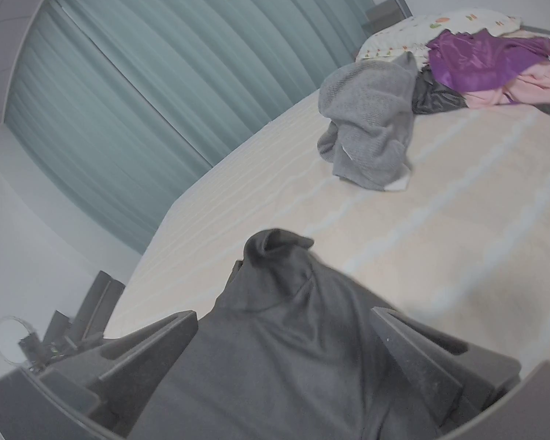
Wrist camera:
depth of pixel x=267, y=85 relative to pixel x=439, y=146, how much more
I need it in meters.
0.918 m
distance pixel x=135, y=265 and pixel x=439, y=146
I need it in meters.
2.755 m
From pixel x=424, y=234, how far is pixel x=267, y=85? I need it in meters.
1.340 m
Which one is more distant from the lens: pixel x=247, y=49 or pixel x=424, y=234?
Pixel x=247, y=49
what depth is pixel x=135, y=265 at
I need it in meters.
2.012 m
Would you say pixel x=346, y=250 lies more than 0.4 m from where the camera is? (yes/no)
No
Distance from pixel x=247, y=49 to pixel x=346, y=250? I need it in meters.
1.378 m
camera to pixel x=374, y=222 distance pls
I need it in meters.
0.196 m
